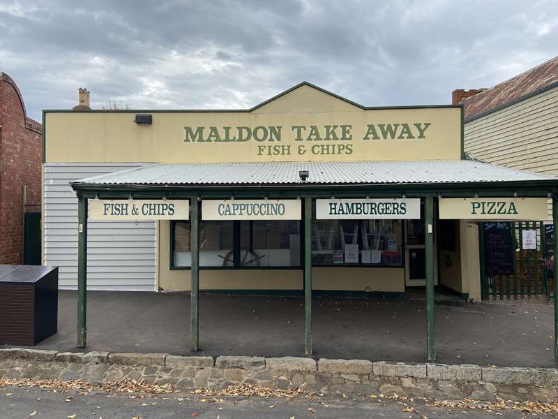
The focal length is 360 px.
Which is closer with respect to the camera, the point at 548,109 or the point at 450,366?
the point at 450,366

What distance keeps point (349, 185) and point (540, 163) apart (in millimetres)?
9743

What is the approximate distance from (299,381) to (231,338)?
5.40 ft

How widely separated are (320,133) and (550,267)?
6790mm

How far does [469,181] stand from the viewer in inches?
212

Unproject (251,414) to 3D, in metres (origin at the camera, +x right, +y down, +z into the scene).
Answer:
(-0.33, 2.46, 4.27)

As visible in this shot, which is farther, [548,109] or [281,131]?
[548,109]

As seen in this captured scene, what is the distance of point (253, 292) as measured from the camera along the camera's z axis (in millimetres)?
9234

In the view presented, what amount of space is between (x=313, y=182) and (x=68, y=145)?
7391mm

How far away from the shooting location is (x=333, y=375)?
510cm

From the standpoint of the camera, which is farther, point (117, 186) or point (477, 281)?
point (477, 281)

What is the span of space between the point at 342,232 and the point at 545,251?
203 inches

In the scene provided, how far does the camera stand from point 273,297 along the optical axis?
9.01m

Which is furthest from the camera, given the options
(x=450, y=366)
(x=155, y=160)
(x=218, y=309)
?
(x=155, y=160)

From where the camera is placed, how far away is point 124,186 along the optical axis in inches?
227

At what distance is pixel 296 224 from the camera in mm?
9320

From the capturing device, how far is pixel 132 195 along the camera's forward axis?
5879 millimetres

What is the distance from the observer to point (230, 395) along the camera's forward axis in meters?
4.76

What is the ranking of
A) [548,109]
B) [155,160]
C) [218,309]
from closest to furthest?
[218,309]
[155,160]
[548,109]

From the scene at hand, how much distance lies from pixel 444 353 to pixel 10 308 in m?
7.05

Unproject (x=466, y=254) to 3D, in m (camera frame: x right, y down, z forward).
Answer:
(4.72, 1.13, 8.94)

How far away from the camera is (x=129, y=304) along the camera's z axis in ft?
27.3

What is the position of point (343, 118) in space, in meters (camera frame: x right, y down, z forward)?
(1.67, -2.36, 9.22)
